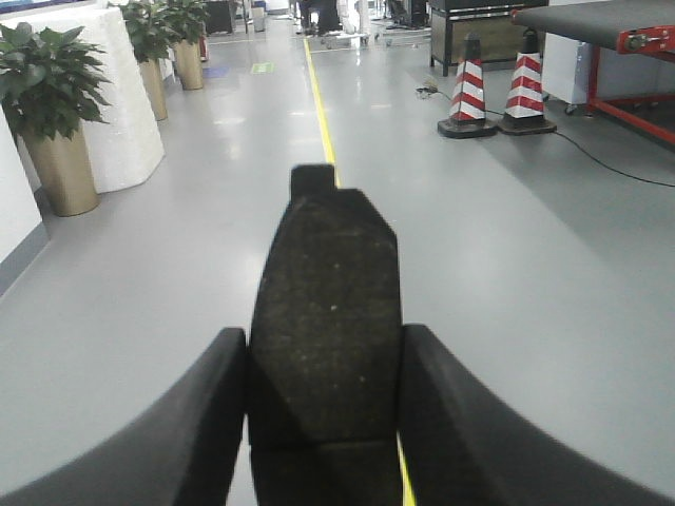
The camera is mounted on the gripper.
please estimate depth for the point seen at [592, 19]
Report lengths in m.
around 2.61m

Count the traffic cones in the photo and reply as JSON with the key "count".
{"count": 2}

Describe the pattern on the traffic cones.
The cones have red and white stripes.

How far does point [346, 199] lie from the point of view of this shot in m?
around 0.13m

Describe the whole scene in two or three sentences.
A dark gripper reaches into an indoor space with a smooth grey floor and a yellow line running along it. Leafy plants in tall tan pots stand along the left side. On the right are traffic cones and a dark flat surface on a red frame.

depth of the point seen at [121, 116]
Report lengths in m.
around 2.99m

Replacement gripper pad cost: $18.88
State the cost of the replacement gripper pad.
The replacement gripper pad costs $18.88.

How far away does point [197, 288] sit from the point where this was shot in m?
around 2.08m

